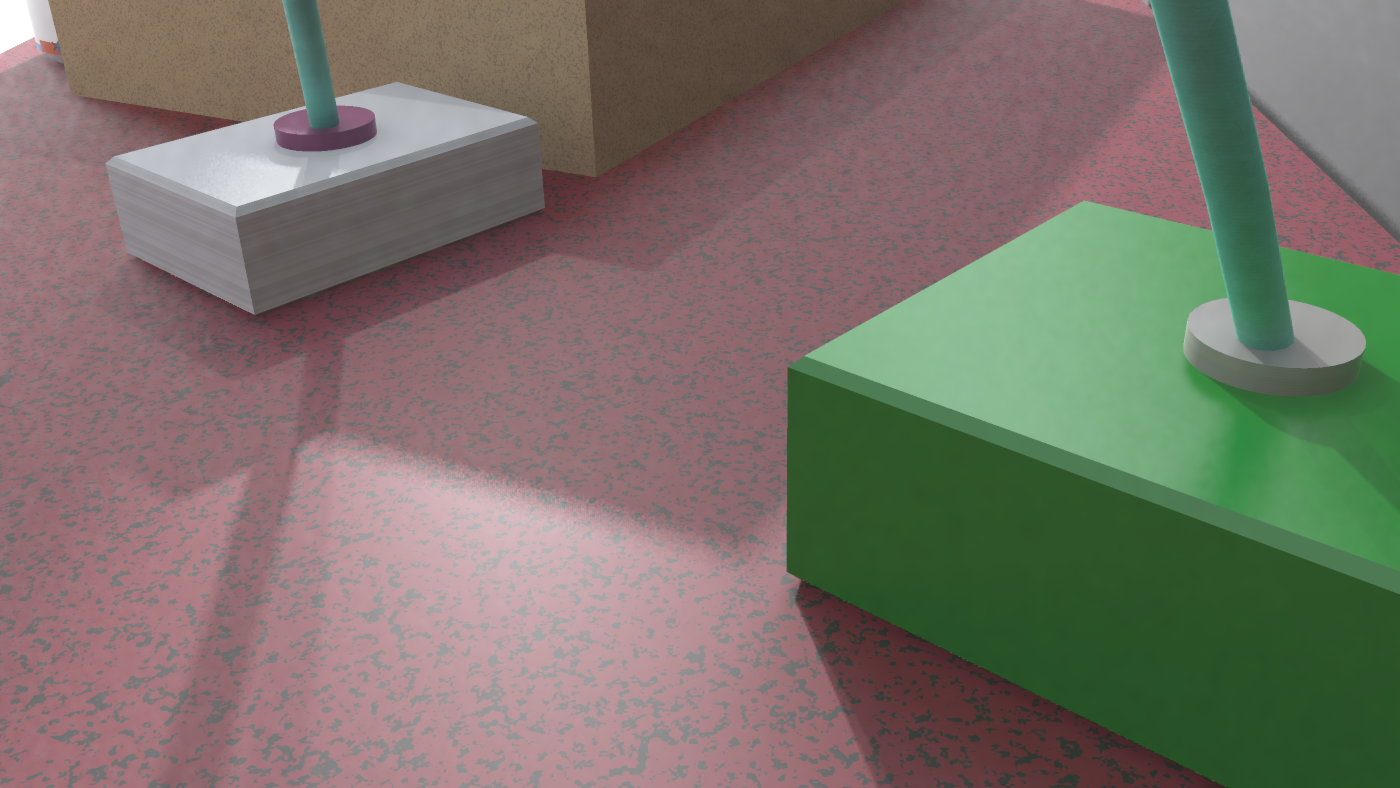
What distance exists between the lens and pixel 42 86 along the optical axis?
582 millimetres

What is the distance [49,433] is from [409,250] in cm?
11.7

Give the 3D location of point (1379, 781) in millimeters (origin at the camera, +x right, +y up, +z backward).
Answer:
(92, -53, -184)

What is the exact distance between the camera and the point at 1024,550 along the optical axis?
8.32 inches

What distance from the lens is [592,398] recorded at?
1.046 ft

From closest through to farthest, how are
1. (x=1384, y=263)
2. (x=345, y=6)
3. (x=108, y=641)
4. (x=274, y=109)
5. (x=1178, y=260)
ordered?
(x=108, y=641) → (x=1178, y=260) → (x=1384, y=263) → (x=345, y=6) → (x=274, y=109)

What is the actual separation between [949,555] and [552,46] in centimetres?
27.8

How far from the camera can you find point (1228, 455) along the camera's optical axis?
199 millimetres

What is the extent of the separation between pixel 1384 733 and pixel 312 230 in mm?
285

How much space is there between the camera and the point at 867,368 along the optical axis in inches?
8.91

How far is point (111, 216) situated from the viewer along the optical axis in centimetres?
43.7

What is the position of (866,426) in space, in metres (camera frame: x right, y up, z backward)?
(0.028, -0.005, -0.225)

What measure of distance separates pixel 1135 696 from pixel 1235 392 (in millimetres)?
51

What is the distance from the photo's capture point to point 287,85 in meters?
0.508

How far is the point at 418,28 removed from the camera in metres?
0.467

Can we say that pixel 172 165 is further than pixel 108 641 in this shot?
Yes

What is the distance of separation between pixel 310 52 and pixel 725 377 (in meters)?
0.143

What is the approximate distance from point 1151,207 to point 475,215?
20.9 cm

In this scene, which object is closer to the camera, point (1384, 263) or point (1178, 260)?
point (1178, 260)

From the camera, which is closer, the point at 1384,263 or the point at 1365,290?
the point at 1365,290

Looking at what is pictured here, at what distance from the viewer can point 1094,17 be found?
64.6 cm

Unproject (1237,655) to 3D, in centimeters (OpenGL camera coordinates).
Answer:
(7.6, -3.7, -19.2)

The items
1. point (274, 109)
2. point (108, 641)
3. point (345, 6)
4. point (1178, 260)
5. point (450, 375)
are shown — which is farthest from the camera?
point (274, 109)
